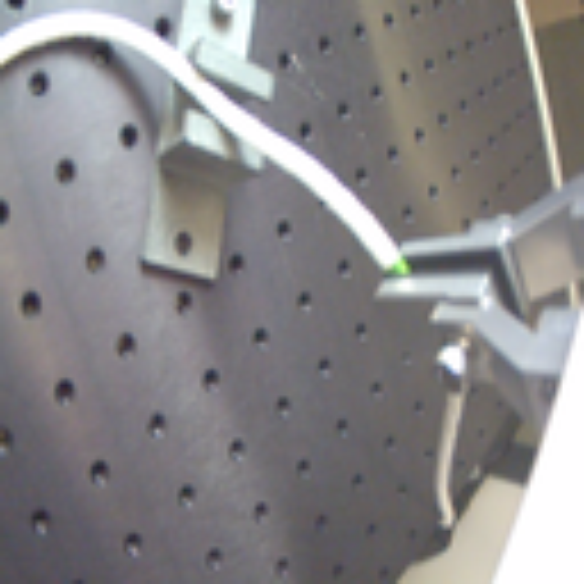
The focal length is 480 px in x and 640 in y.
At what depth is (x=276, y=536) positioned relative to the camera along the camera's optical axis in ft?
0.651

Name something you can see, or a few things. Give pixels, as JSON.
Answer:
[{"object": "cable", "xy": [298, 161]}]

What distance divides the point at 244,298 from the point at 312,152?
0.058 metres

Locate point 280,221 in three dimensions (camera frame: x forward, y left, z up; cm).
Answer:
(20.0, 0.7, 2.3)

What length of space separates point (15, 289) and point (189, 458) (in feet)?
0.257

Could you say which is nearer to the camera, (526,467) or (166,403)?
(166,403)

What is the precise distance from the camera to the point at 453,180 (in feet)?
0.888

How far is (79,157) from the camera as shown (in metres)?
0.148

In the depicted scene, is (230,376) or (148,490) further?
(230,376)

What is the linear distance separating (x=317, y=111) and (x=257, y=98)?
5.5 centimetres

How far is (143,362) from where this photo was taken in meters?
0.163

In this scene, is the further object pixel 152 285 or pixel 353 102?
pixel 353 102

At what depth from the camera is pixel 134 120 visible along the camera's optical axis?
0.159 meters

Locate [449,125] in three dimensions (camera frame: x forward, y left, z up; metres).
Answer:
(0.267, -0.090, 0.076)

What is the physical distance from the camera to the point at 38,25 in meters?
0.132

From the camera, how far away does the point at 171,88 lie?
0.164 m

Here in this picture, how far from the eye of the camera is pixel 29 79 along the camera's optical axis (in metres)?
0.137

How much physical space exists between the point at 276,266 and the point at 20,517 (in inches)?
4.79
